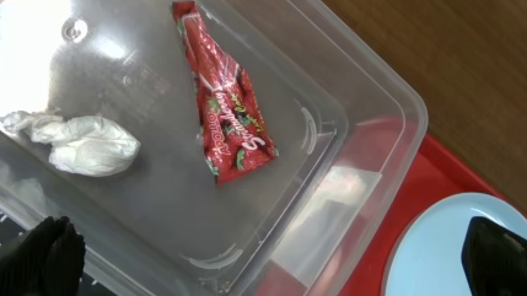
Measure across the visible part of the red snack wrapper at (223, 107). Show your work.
Physical size ≈ 13.5 cm
Opposite edges: (183, 2), (248, 172)
Size in the image = √((248 − 183)² + (172 − 2)²) = 182 px
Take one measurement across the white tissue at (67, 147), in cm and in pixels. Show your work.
Physical size ≈ 3.2 cm
Opposite edges: (66, 170), (70, 119)
Size in the image = √((70 − 66)² + (170 − 119)²) = 51 px
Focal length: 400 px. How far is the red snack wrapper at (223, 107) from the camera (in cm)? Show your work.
Distance = focal length × physical size ÷ size in the image = 400 × 13.5 ÷ 182 = 29.7 cm
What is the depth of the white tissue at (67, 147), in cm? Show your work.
Distance = focal length × physical size ÷ size in the image = 400 × 3.2 ÷ 51 = 25.1 cm
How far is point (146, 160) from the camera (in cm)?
28.5
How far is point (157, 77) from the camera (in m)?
0.30
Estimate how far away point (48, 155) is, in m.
0.26
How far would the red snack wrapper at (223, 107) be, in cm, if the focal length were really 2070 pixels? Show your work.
Distance = focal length × physical size ÷ size in the image = 2070 × 13.5 ÷ 182 = 153.5 cm
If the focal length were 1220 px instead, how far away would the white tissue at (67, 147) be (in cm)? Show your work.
Distance = focal length × physical size ÷ size in the image = 1220 × 3.2 ÷ 51 = 76.5 cm
